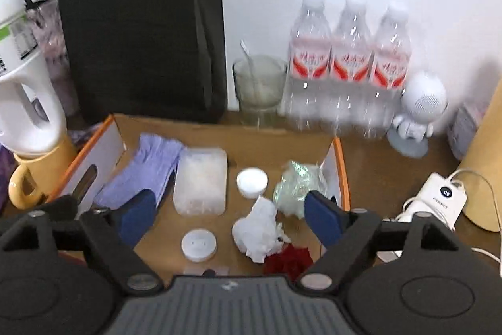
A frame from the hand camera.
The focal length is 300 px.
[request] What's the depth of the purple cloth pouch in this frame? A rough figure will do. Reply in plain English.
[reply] 0.40 meters from the camera.
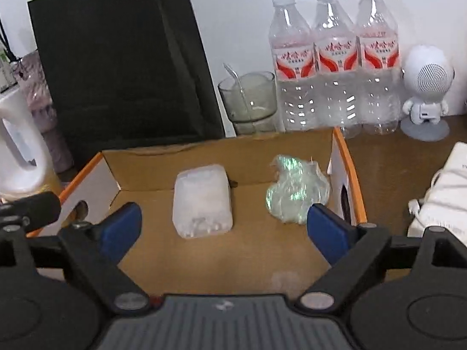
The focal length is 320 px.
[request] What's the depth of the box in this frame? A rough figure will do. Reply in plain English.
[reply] 0.40 meters from the camera.
